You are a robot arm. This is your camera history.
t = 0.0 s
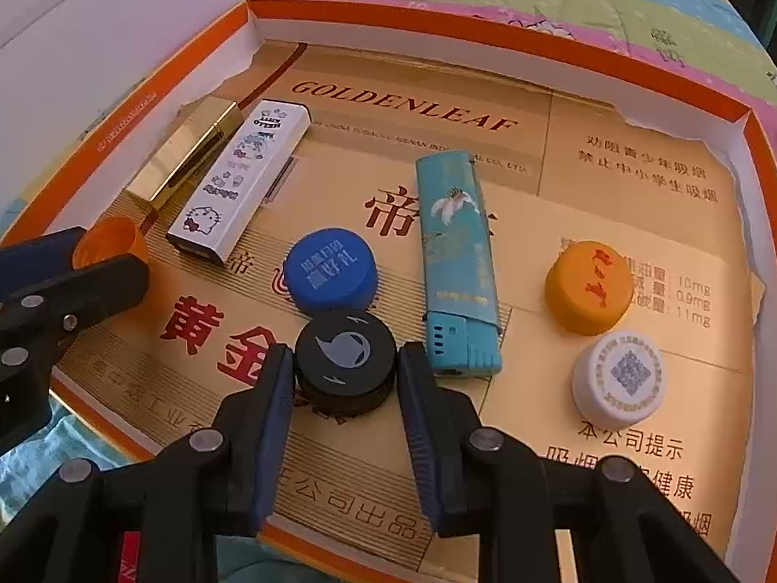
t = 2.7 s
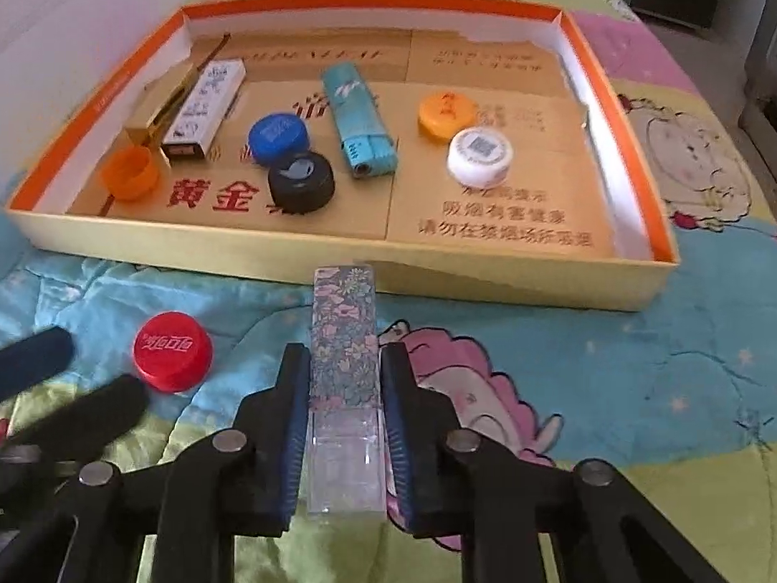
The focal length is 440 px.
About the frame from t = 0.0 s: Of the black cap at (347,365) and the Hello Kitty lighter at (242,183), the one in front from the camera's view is the black cap.
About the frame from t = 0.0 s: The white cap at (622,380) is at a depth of 10.5 centimetres.
